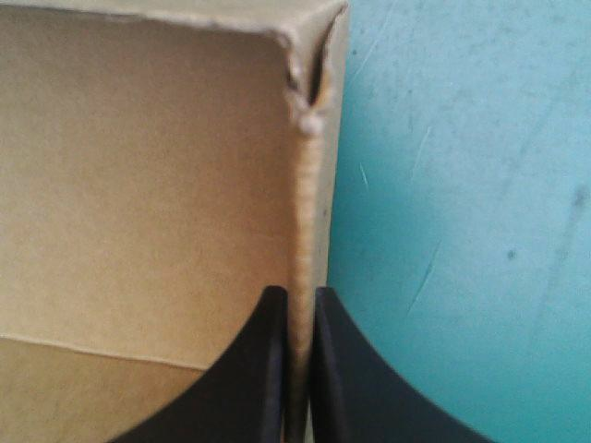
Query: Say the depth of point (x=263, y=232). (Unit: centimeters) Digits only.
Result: 20.9
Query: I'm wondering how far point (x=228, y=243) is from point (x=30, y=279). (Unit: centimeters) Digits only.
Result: 10.7
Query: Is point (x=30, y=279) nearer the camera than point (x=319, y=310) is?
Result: No
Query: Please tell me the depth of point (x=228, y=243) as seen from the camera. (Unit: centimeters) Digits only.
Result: 21.5
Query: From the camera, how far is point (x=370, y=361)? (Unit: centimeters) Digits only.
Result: 8.4
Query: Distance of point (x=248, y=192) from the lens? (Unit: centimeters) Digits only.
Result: 20.5
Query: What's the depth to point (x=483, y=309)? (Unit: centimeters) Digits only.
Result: 21.3
